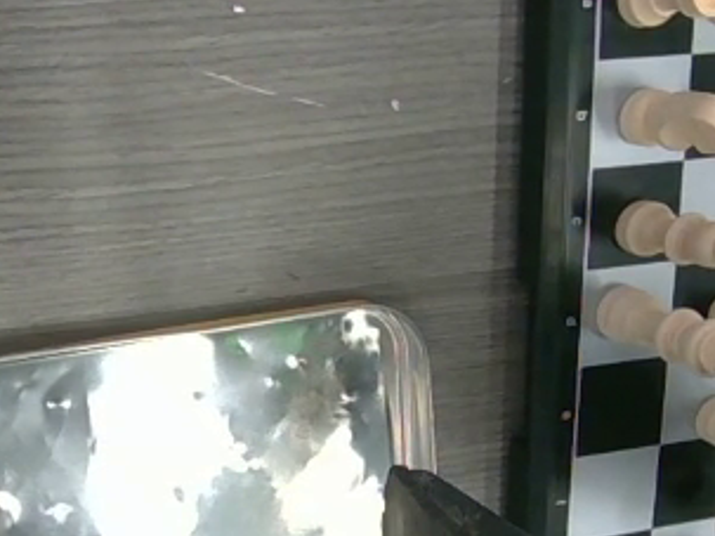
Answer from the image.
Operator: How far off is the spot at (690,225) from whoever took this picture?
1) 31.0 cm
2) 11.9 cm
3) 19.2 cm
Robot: 1
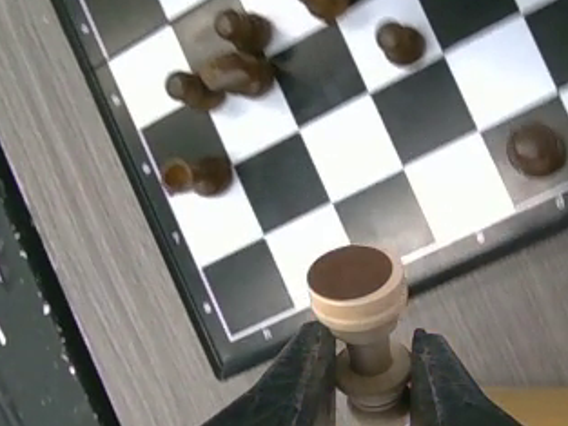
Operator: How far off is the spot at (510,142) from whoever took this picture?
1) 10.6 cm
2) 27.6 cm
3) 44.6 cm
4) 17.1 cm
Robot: 2
